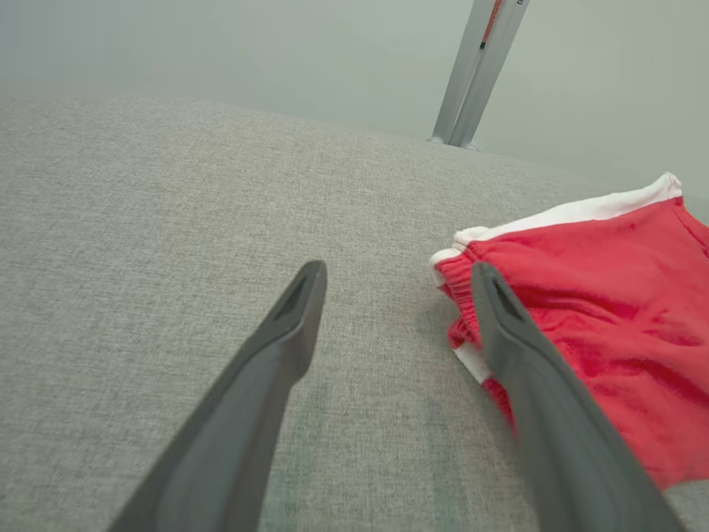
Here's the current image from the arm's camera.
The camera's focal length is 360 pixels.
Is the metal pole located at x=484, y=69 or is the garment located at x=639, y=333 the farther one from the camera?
The metal pole, by depth.

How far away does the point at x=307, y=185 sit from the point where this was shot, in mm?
The camera is 240mm from the point at x=307, y=185.

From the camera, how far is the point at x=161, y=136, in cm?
26.2cm.

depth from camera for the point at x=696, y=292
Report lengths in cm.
16.6cm, roughly.

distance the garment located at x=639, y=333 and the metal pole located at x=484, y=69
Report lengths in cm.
The distance is about 54.2cm.

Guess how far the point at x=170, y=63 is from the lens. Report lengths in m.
0.581m, roughly.

